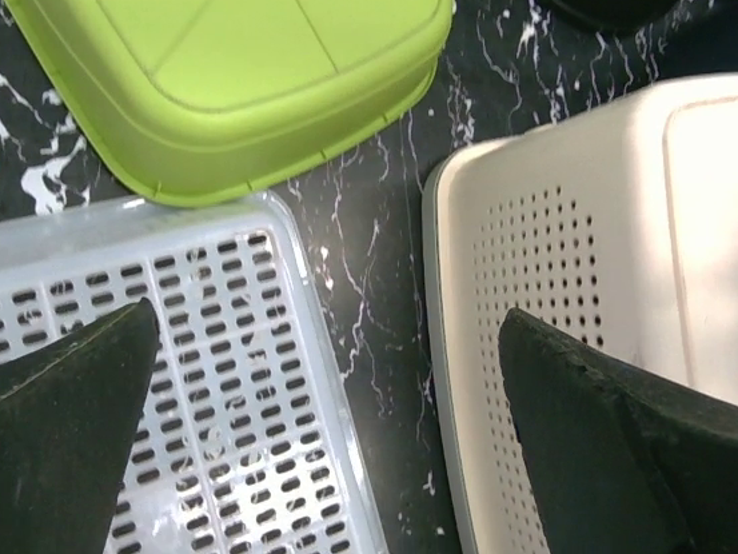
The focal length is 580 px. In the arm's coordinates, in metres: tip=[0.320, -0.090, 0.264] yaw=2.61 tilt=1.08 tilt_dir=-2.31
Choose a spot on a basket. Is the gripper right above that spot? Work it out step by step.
Basket: at (218, 370)
Going straight down, the gripper lands at: (224, 325)
Offset right in the image ≈ -0.001 m
Offset up in the image ≈ -0.022 m
Image right, in the arm's axes = (cos(yaw), sin(yaw)) = (cos(2.61), sin(2.61)) = (-0.862, 0.507)
Image up, in the arm's axes = (-sin(yaw), cos(yaw)) = (-0.507, -0.862)
Move = offset right × image right + offset up × image up = -0.001 × (-0.862, 0.507) + (-0.022) × (-0.507, -0.862) = (0.012, 0.018) m
New position = tip + move = (0.320, -0.090) + (0.012, 0.018) = (0.332, -0.072) m
Distance to move = √(0.012² + 0.018²) = 0.022 m
Lined up (within 0.02 m)? 0.022 ≥ 0.02, so no
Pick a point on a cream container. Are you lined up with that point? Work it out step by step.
Cream container: at (645, 223)
Going straight down, the gripper lands at: (224, 325)
Offset right in the image ≈ 0.179 m
Offset up in the image ≈ 0.047 m
Image right, in the arm's axes = (cos(yaw), sin(yaw)) = (cos(2.61), sin(2.61)) = (-0.862, 0.507)
Image up, in the arm's axes = (-sin(yaw), cos(yaw)) = (-0.507, -0.862)
Move = offset right × image right + offset up × image up = 0.179 × (-0.862, 0.507) + 0.047 × (-0.507, -0.862) = (-0.178, 0.050) m
New position = tip + move = (0.320, -0.090) + (-0.178, 0.050) = (0.142, -0.040) m
Distance to move = √((-0.178)² + 0.050²) = 0.185 m
Lined up (within 0.02 m)? 0.185 ≥ 0.02, so no
